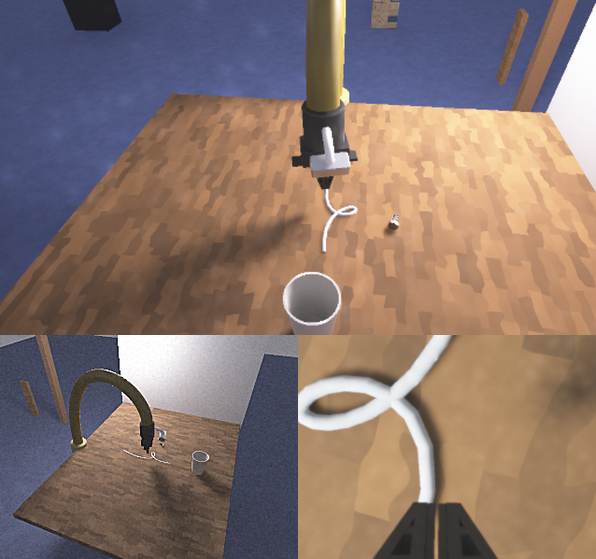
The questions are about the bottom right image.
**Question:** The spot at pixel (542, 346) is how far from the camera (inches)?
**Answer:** 5.7 inches

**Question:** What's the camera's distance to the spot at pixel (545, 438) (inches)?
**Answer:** 6.3 inches

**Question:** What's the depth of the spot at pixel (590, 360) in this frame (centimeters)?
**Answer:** 14.6 centimeters

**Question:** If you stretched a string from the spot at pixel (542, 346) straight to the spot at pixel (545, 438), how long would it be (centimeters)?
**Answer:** 3.9 centimeters

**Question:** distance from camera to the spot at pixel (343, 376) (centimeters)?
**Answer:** 14.5 centimeters

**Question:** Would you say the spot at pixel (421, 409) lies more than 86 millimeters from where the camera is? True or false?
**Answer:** true

